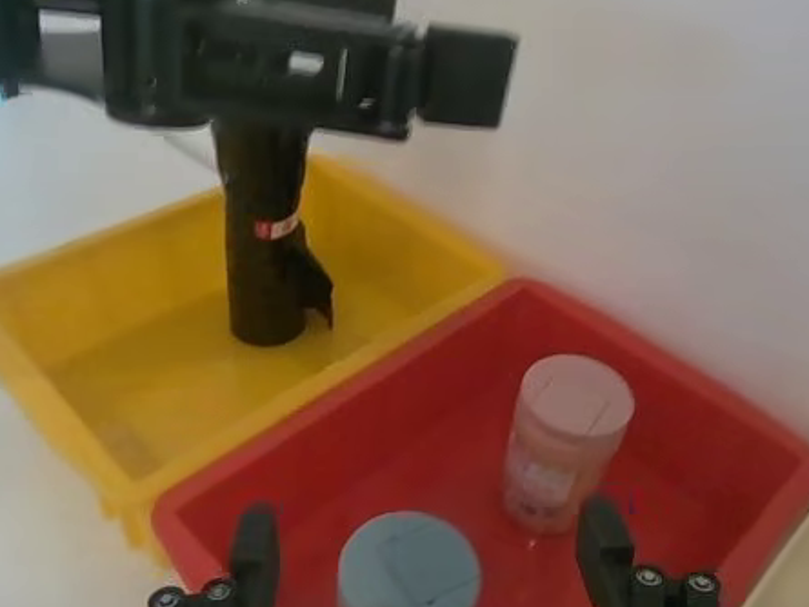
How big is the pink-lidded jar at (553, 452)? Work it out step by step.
True span: about 8.8 cm
Edge pixels: (522, 525), (593, 361)
Span in pixels = sqrt((593 - 522)^2 + (525 - 361)^2) = 179 px
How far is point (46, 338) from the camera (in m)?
0.40
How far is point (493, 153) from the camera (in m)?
0.40
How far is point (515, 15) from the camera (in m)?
0.35
